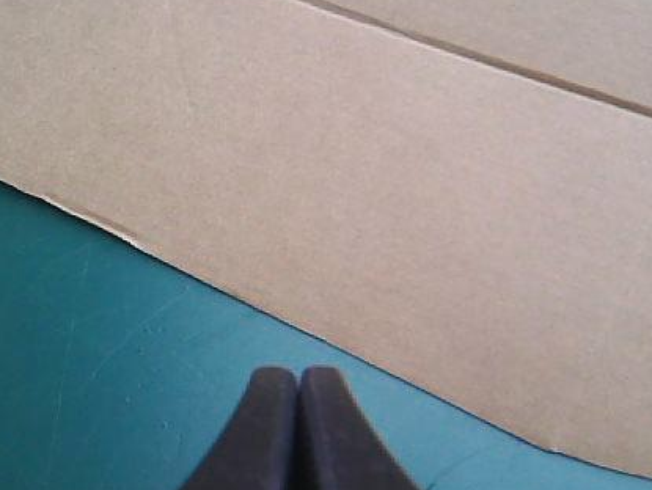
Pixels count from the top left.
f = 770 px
Point (10, 489) appears at a camera distance of 23 centimetres.
Depth comparison of point (365, 82) and point (629, 410): the farther is point (365, 82).
Along the camera's viewing axis, point (46, 2) is 29 centimetres out.
In this photo, of point (40, 93) and point (509, 464), the more distant one is point (40, 93).
